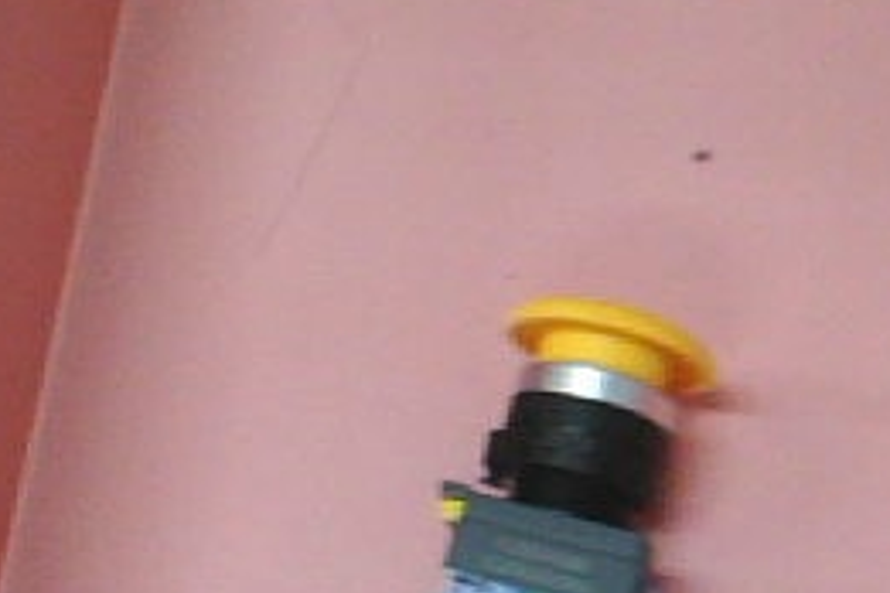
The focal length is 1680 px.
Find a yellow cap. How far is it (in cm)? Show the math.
Location: (618, 339)
Endpoints: (512, 315), (714, 365)
Span in pixels = sqrt((714 - 512)^2 + (365 - 315)^2) = 208 px
Real span ≈ 3.6 cm
Distance from the camera = focal length * real span / span in pixels = 1680 * 3.6 / 208 = 29.1 cm
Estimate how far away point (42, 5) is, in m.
0.33
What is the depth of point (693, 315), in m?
0.32
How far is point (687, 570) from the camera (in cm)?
30.6
